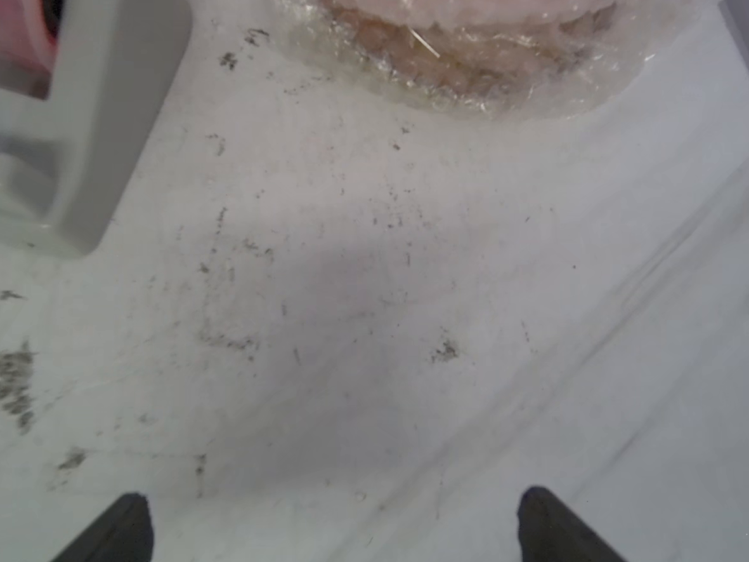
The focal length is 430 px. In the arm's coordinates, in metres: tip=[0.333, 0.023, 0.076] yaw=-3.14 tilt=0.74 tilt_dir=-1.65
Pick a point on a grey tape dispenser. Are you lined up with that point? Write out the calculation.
Grey tape dispenser: pixel (44, 77)
Where the gripper would land if lowered vertically: (316, 474)
Offset right in the image: about -0.093 m
Offset up in the image: about 0.116 m
Image right, in the arm's axes = (cos(yaw), sin(yaw)) = (cos(-3.14), sin(-3.14)) = (-1.000, -0.002)
Image up, in the arm's axes = (-sin(yaw), cos(yaw)) = (0.002, -1.000)
Move = offset right * image right + offset up * image up = -0.093 * (-1.000, -0.002) + 0.116 * (0.002, -1.000) = (0.093, -0.116) m
New position = tip + move = (0.333, 0.023) + (0.093, -0.116) = (0.426, -0.093) m
Length of the move = sqrt(0.093^2 + (-0.116)^2) = 0.149 m
Lined up (within 0.02 m)? 0.149 >= 0.02, so no
